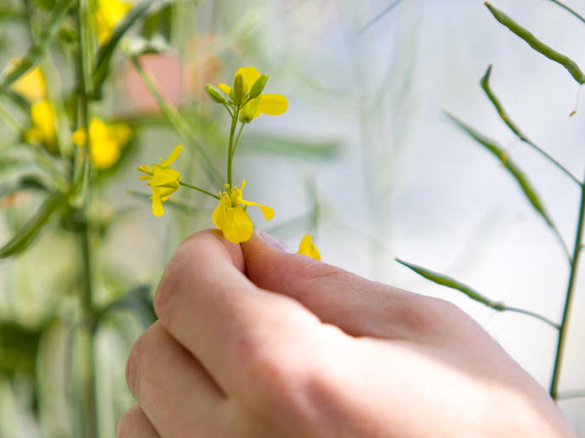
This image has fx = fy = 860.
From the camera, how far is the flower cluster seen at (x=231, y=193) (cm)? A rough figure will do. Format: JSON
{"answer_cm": 25}

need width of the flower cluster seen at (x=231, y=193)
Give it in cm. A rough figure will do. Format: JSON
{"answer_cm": 5}

